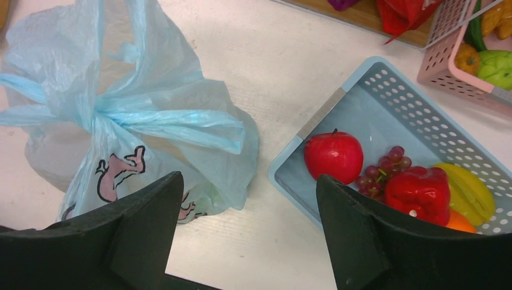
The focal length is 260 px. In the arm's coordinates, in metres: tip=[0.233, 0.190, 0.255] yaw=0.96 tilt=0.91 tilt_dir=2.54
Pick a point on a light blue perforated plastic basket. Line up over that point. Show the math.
Light blue perforated plastic basket: pixel (374, 103)
Going straight down, the gripper lands at: (251, 163)
Offset right in the picture ≈ 0.189 m
Offset up in the picture ≈ 0.092 m
Picture right, in the arm's axes = (cos(yaw), sin(yaw)) = (cos(0.96), sin(0.96)) = (0.574, 0.819)
Picture up, in the arm's axes = (-sin(yaw), cos(yaw)) = (-0.819, 0.574)
Move = offset right × picture right + offset up × picture up = 0.189 × (0.574, 0.819) + 0.092 × (-0.819, 0.574) = (0.033, 0.208) m
Target = tip + move = (0.233, 0.190) + (0.033, 0.208) = (0.266, 0.398) m
Length of the move = √(0.033² + 0.208²) = 0.211 m
Lined up before moving (within 0.02 m)? 0.211 ≥ 0.02, so no
